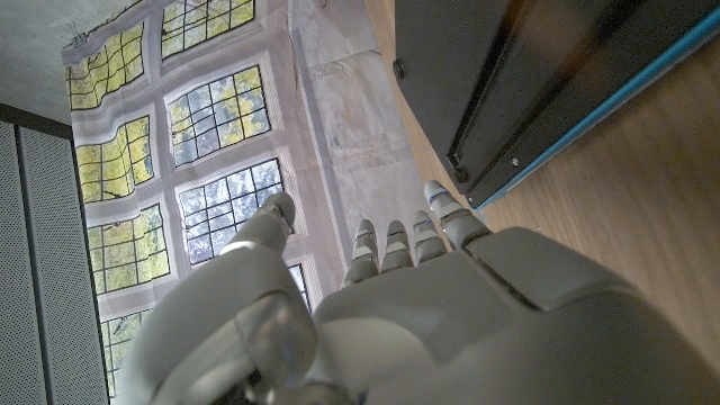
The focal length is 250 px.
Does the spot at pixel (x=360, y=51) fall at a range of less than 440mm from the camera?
nope

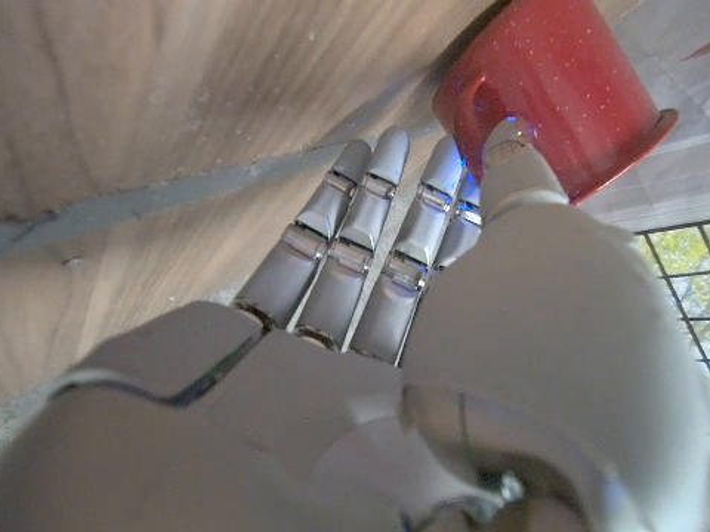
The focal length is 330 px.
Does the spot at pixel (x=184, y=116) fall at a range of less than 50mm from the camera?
nope

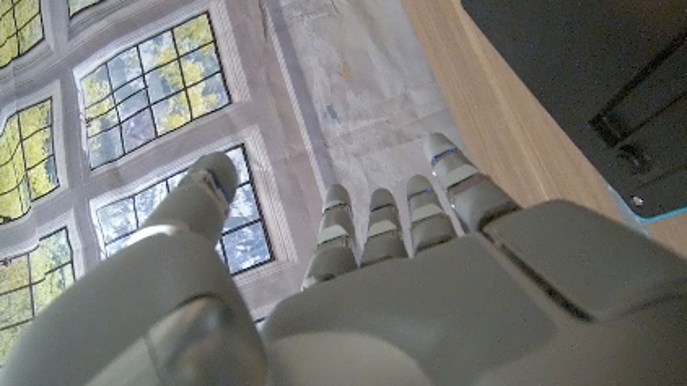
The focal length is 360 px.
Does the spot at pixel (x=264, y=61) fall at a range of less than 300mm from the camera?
nope

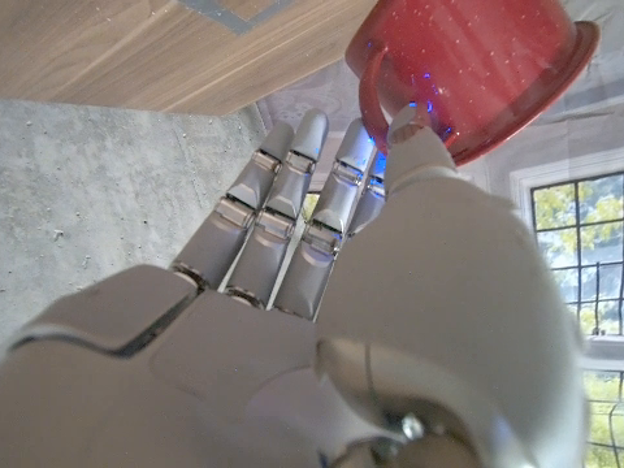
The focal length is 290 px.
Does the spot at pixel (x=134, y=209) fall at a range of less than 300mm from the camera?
nope

